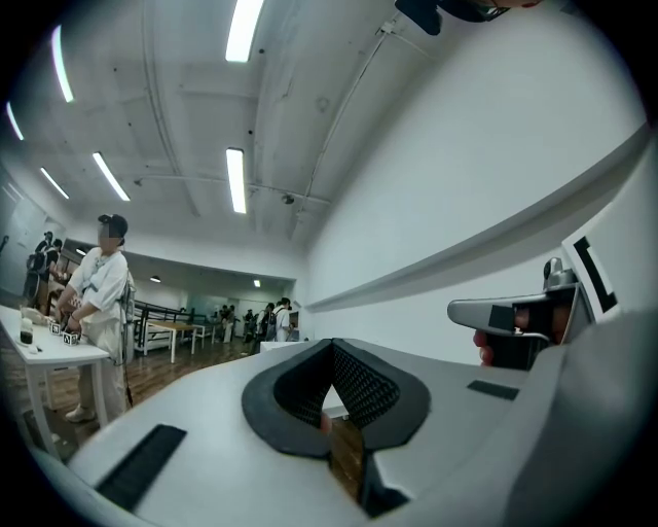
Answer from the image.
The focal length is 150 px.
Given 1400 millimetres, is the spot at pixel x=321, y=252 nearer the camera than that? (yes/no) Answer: no
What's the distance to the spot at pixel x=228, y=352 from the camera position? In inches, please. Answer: roughly 139.1 inches
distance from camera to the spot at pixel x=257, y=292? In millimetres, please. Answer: roughly 5275 millimetres
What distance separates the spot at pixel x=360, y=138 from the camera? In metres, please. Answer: roughly 1.567 metres
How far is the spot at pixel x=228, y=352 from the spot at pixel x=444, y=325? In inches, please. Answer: roughly 196.8 inches
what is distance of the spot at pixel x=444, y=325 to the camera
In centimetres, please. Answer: roughly 73.9 centimetres
